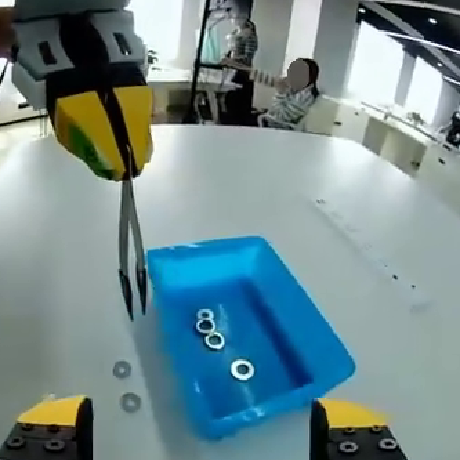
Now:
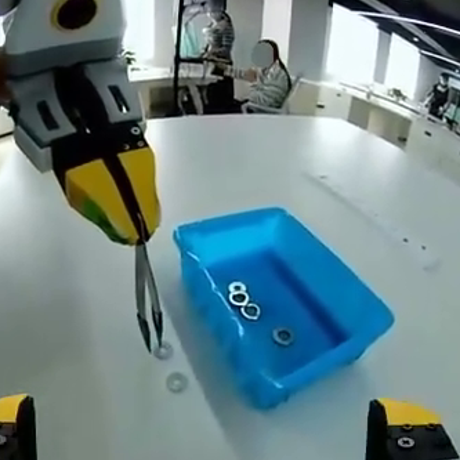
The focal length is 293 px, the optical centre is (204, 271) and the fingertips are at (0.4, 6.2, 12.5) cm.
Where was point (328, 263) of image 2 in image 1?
[298, 300]
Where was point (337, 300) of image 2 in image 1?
[304, 339]
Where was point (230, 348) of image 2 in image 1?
[185, 377]
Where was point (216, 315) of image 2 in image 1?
[178, 341]
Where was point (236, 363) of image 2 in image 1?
[190, 393]
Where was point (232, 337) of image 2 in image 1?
[190, 366]
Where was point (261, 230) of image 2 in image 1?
[239, 258]
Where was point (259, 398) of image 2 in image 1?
[208, 430]
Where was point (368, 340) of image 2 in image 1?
[327, 386]
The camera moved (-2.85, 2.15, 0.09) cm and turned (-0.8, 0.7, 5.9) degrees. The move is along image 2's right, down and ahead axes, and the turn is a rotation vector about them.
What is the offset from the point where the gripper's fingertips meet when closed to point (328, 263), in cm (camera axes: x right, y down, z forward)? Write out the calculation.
In image 1: (298, 300)
Lens distortion: too large to triangulate
Depth ≈ 24.5 cm
Right of the camera ≈ 11.0 cm
Down from the camera ≈ -0.8 cm
Offset = (right, down, depth) − fingertips = (11.0, -0.8, 24.5) − (0.4, 6.2, 12.5) = (10.6, -7.0, 12.0) cm
If I closed now, would that point be between the fingertips? no
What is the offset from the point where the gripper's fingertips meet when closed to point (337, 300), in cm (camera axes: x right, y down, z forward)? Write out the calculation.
In image 1: (304, 339)
Lens distortion: too large to triangulate
Depth ≈ 24.0 cm
Right of the camera ≈ 11.8 cm
Down from the camera ≈ 2.6 cm
Offset = (right, down, depth) − fingertips = (11.8, 2.6, 24.0) − (0.4, 6.2, 12.5) = (11.4, -3.6, 11.5) cm
If I closed now, would that point be between the fingertips? no
